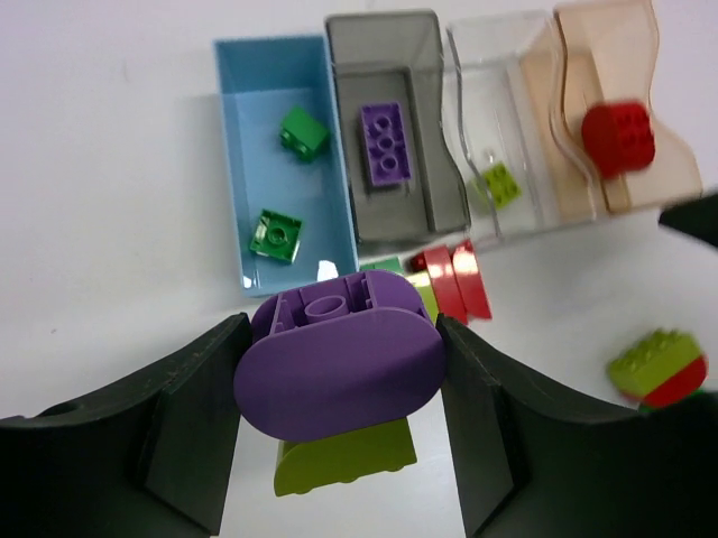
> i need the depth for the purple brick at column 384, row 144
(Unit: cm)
34.4
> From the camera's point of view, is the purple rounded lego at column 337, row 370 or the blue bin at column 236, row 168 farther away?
blue bin
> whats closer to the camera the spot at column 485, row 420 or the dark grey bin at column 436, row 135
spot at column 485, row 420
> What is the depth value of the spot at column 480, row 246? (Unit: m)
0.364
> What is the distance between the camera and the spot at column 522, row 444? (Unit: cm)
7.0
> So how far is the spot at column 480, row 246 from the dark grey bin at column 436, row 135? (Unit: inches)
3.9
